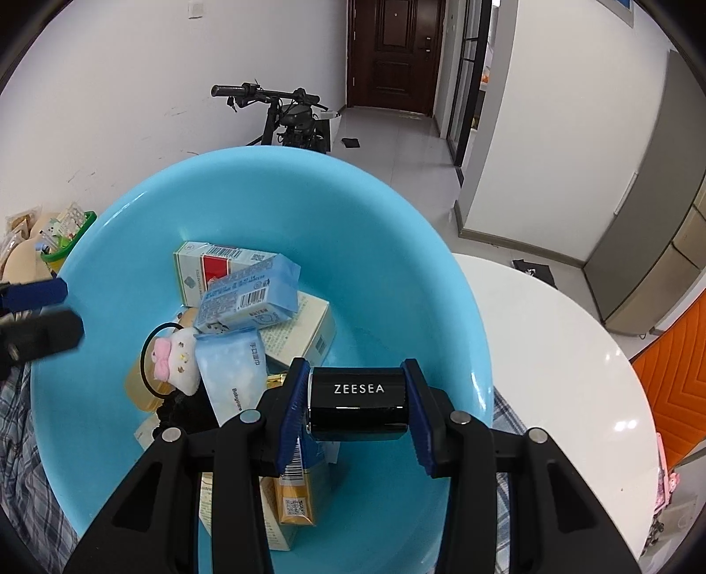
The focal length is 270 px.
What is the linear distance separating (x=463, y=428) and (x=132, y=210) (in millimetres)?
249

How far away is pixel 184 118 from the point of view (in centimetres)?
74.8

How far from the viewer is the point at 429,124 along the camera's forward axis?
2839 mm

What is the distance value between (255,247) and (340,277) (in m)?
0.078

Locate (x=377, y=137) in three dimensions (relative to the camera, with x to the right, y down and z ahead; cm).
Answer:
(26.2, -161.9, 241.8)

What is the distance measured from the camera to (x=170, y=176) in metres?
0.160

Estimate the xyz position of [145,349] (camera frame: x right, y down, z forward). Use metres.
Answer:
(-0.169, 0.044, 0.172)

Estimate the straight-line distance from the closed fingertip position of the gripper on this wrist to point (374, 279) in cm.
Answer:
5.4

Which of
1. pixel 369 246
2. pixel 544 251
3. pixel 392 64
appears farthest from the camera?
pixel 392 64

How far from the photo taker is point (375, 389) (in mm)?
105

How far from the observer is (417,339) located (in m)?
0.128

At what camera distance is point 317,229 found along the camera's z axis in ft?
0.569

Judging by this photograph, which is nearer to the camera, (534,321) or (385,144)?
(534,321)

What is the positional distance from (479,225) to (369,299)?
149.3 cm

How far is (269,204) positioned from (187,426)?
0.167m

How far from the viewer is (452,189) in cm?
183.0

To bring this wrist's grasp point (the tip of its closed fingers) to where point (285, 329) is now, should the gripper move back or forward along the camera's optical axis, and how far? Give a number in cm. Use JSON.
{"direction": "forward", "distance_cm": 4.3}

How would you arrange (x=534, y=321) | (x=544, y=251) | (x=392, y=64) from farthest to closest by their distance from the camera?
1. (x=392, y=64)
2. (x=544, y=251)
3. (x=534, y=321)

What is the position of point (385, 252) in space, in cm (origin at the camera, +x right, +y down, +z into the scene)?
(1.8, -2.3, 14.1)

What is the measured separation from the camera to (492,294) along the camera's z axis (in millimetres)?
300

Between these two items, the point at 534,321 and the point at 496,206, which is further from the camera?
the point at 496,206

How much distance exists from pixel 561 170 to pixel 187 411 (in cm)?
159.9

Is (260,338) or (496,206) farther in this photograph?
(496,206)

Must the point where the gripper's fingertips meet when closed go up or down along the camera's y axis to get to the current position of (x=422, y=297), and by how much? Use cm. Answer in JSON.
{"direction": "up", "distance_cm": 3.6}

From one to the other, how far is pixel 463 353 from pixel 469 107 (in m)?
2.367

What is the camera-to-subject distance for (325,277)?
0.623 ft

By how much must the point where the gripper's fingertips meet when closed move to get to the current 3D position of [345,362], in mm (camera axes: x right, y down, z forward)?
(-6, 11, 62)
